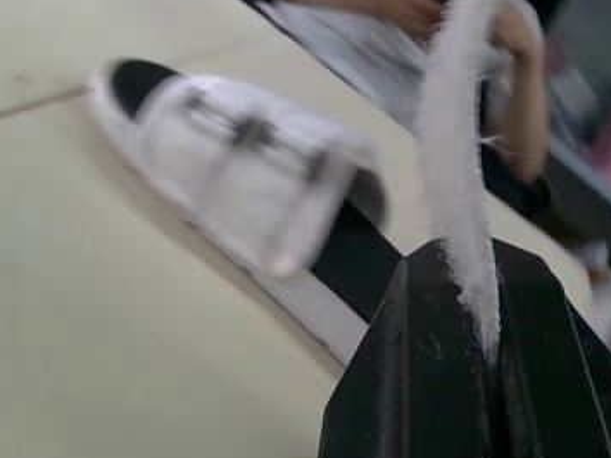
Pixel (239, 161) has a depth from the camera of 0.319 m.
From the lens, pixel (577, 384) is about 0.061 m away.
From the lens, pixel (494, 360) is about 0.067 m away.
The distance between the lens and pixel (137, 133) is 0.339 m.
